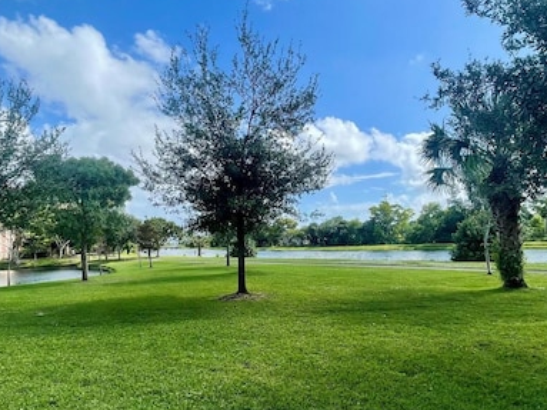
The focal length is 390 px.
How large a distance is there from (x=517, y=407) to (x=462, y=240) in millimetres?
31442

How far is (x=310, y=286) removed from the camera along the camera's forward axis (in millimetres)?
16141

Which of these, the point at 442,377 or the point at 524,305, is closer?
the point at 442,377

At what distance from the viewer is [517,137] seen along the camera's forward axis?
21.1 ft

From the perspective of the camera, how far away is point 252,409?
4.28m

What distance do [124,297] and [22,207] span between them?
4.64 meters

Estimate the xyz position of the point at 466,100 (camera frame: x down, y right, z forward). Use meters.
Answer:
(-2.98, 5.59, 11.51)

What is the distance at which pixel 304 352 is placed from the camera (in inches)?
257

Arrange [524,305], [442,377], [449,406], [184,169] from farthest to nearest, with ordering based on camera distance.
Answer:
[184,169] > [524,305] > [442,377] > [449,406]

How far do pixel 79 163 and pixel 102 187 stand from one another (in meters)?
2.82

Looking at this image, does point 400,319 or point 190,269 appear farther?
point 190,269

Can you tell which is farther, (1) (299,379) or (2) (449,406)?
(1) (299,379)

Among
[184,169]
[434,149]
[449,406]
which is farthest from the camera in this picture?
[434,149]

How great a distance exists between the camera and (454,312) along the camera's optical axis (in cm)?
963

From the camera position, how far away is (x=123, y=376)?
17.9 ft

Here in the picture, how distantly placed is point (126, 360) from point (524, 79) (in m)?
7.88

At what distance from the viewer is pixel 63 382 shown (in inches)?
208

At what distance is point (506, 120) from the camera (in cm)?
662

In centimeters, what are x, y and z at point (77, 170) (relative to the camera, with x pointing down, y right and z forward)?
(-219, -1310, 2584)

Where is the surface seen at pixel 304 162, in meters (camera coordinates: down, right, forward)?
(-1.38, 1.04, 13.06)

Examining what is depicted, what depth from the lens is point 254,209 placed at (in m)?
12.9

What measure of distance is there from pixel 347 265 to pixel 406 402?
88.9ft

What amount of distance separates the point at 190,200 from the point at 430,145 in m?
9.97
